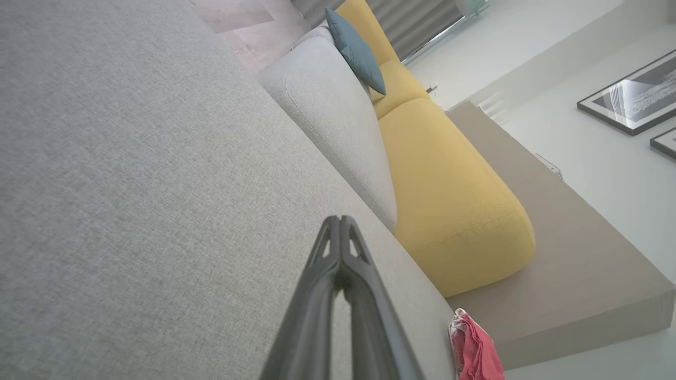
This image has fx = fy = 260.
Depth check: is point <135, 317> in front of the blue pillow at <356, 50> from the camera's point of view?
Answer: Yes
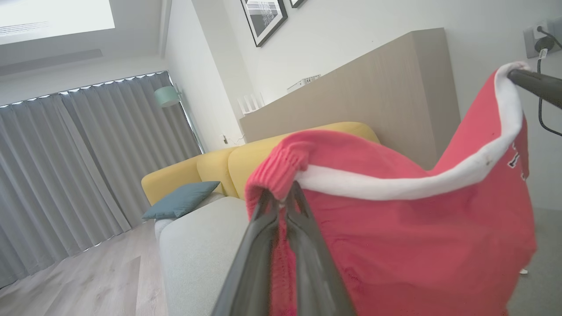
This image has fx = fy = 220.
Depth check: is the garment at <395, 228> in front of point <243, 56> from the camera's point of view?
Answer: Yes
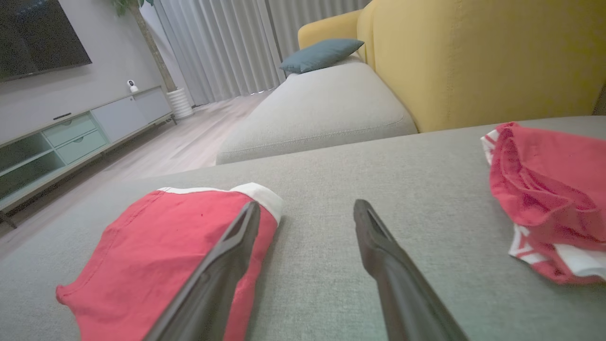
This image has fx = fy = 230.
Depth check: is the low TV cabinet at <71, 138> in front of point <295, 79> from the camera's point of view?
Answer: No
